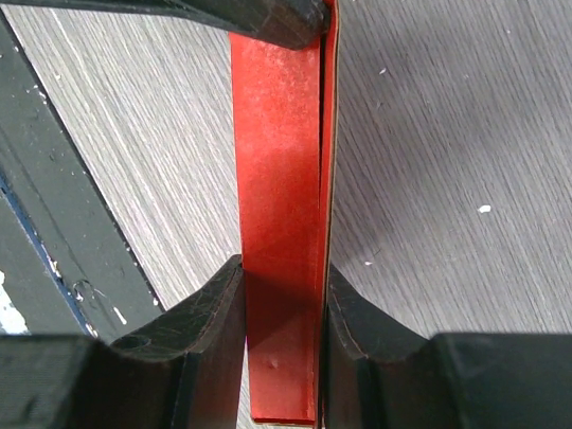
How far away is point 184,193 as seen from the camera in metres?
0.232

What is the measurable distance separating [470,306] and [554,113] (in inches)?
3.85

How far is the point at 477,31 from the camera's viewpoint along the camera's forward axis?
0.176 metres

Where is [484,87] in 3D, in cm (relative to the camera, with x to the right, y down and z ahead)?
(8.7, -5.6, 18.1)

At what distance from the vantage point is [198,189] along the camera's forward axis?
0.752ft

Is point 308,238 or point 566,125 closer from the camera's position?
point 308,238

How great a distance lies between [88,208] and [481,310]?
228mm

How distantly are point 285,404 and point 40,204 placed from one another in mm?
209

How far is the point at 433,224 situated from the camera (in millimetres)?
201

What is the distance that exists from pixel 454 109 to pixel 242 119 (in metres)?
0.119

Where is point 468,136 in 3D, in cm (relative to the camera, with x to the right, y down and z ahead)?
(8.3, -3.6, 18.7)

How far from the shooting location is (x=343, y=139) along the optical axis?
0.202m

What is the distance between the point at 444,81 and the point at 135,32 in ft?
0.513

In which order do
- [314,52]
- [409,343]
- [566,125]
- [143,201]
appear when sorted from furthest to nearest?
1. [143,201]
2. [566,125]
3. [314,52]
4. [409,343]

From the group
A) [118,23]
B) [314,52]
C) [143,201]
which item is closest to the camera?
[314,52]

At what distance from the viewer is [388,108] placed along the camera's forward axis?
193 mm

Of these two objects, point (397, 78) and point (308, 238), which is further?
point (397, 78)

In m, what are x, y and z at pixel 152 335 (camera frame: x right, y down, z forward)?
(-0.025, 0.023, 0.078)

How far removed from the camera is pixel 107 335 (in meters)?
0.273

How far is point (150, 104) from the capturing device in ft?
0.733

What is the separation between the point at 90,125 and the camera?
236mm

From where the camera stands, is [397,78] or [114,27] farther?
[114,27]

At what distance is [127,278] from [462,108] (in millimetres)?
210
